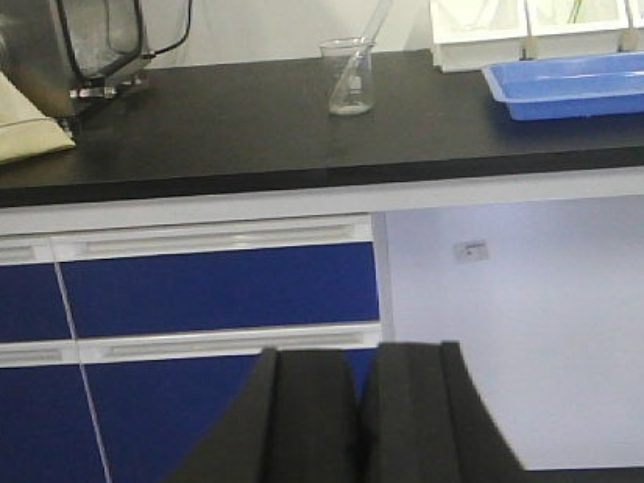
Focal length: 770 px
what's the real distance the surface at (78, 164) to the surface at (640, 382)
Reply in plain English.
Straight-line distance, the surface at (78, 164) to the surface at (640, 382): 1.00 m.
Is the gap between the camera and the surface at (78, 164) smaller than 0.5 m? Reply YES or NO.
NO
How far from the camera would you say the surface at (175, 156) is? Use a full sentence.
The surface at (175, 156) sits 0.97 m from the camera.
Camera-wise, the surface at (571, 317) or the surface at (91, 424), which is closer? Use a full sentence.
Between the surface at (571, 317) and the surface at (91, 424), the lens is nearest to the surface at (91, 424).
